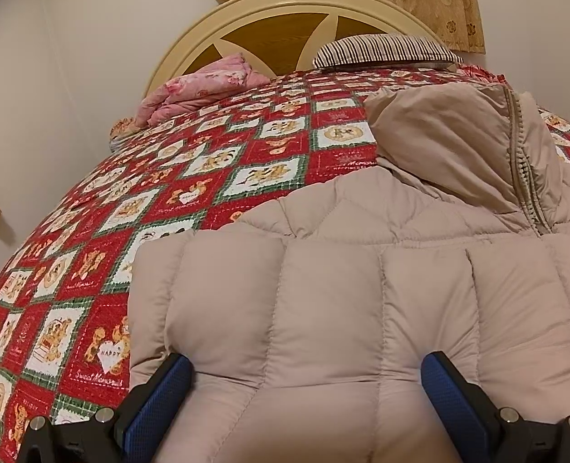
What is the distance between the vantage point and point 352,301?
0.103 metres

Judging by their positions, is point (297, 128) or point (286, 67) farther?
point (286, 67)

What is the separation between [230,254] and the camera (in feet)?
0.380

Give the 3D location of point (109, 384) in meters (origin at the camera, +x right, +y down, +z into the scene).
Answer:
(-0.112, 0.089, 0.128)

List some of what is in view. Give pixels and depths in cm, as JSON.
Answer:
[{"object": "puffy beige jacket", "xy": [346, 279], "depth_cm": 11.0}]

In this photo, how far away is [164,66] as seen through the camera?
130.1 cm

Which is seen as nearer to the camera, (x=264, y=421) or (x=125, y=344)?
(x=264, y=421)

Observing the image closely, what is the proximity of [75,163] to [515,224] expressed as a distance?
2.131 metres

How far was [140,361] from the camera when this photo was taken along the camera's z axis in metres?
0.097

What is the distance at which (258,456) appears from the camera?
65mm

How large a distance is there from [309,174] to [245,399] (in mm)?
217

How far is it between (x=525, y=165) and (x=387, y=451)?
0.556 ft

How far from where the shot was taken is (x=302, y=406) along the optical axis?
0.079 meters

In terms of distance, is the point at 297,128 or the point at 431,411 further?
the point at 297,128

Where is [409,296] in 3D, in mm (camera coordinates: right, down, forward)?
(50, 25, 102)

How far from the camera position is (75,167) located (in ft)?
4.842

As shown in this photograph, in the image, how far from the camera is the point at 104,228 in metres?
0.302
